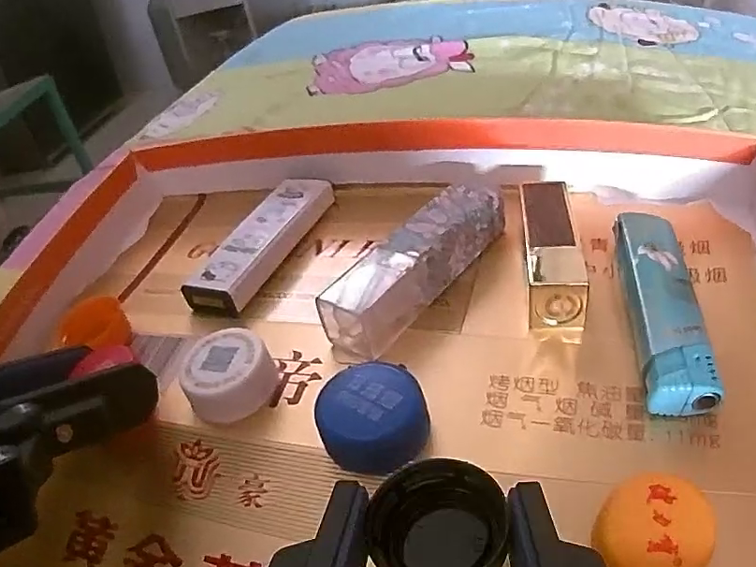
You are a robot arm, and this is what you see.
Operator: How wide does the hand have to open to take the gold lighter? Roughly is fine. Don't use digits.
Robot: Two centimetres.
Operator: Which of the blue cap at (371, 419) and the black cap at (440, 529) is at the front, depth-wise?
Robot: The black cap.
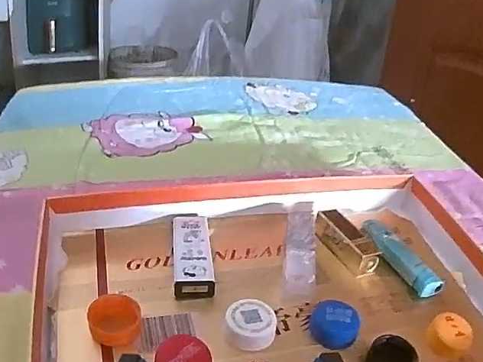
Operator: How wide does the hand have to open to take the orange cap at (113, 318)? Roughly is fine. Don't use digits.
Robot: Three centimetres.
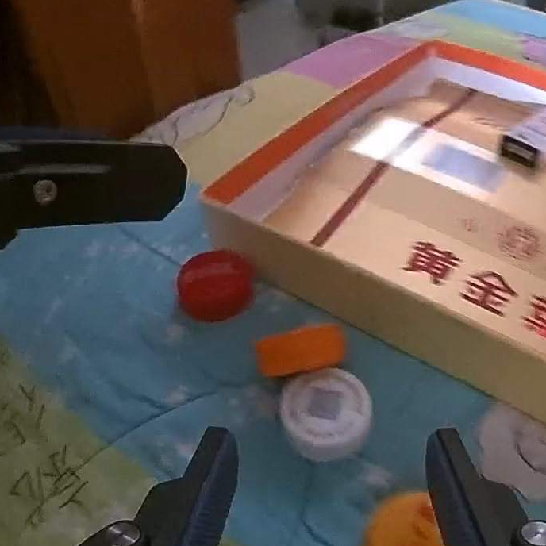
Operator: How wide does the hand have to open to take the white cap? Roughly is fine. Don't use digits.
Robot: Three centimetres.
